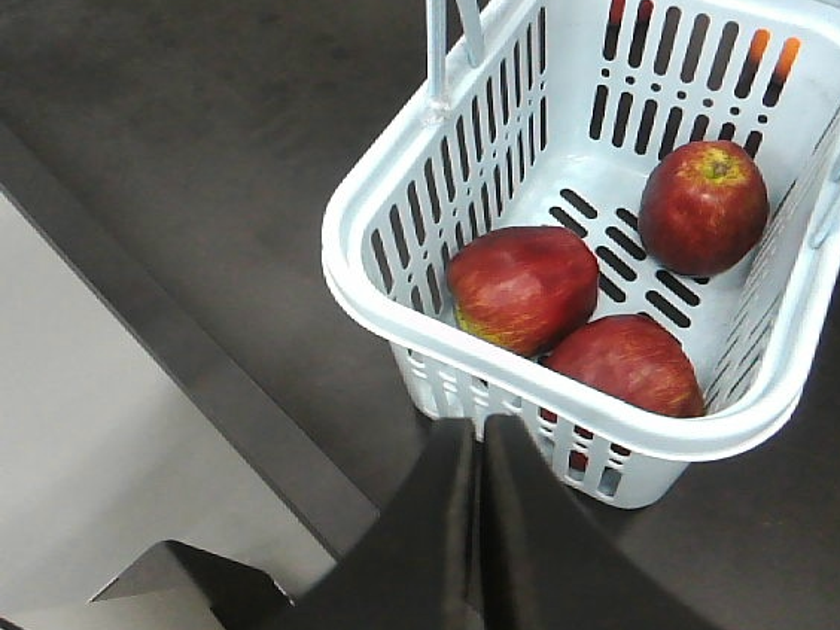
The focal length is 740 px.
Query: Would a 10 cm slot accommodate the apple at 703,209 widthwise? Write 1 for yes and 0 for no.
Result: 1
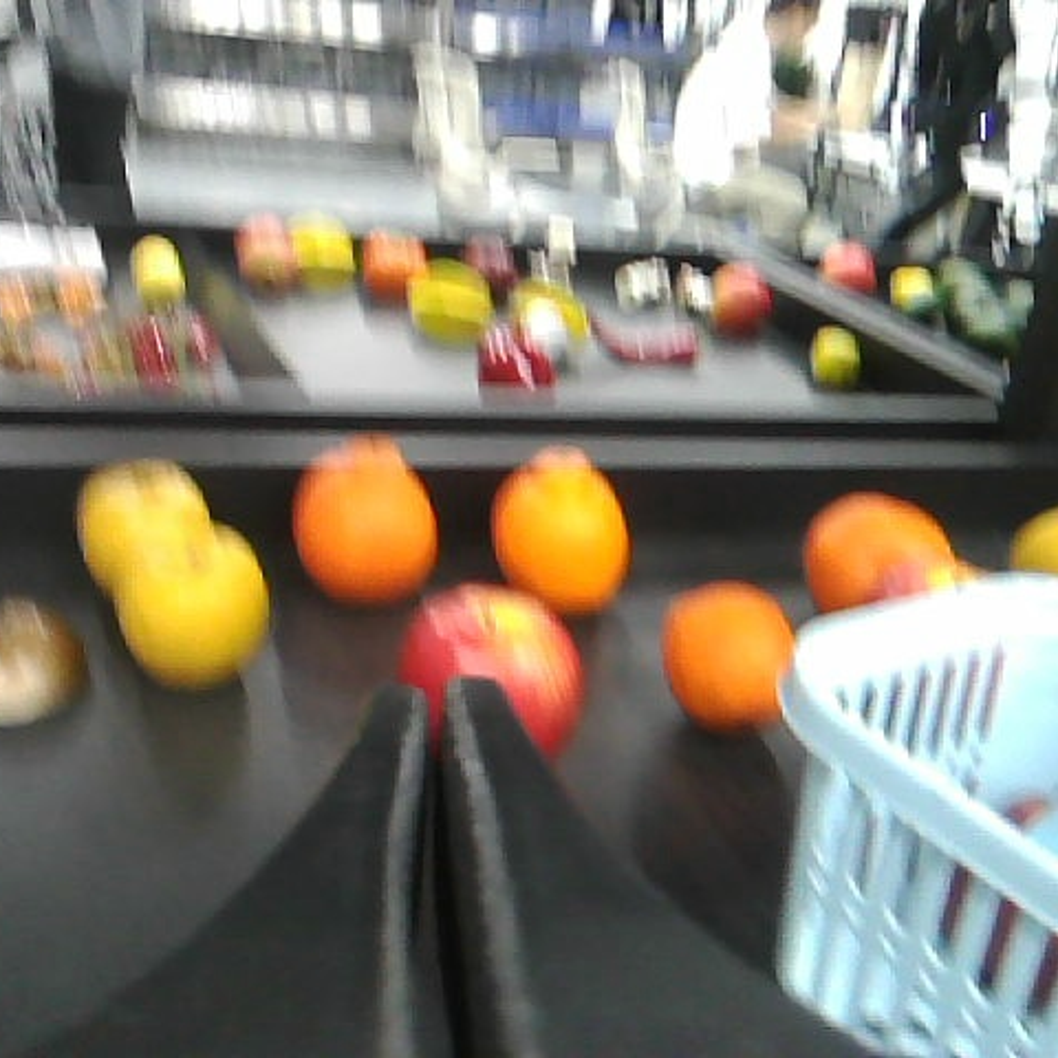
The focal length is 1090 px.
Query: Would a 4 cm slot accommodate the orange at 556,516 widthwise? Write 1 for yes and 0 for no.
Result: 0
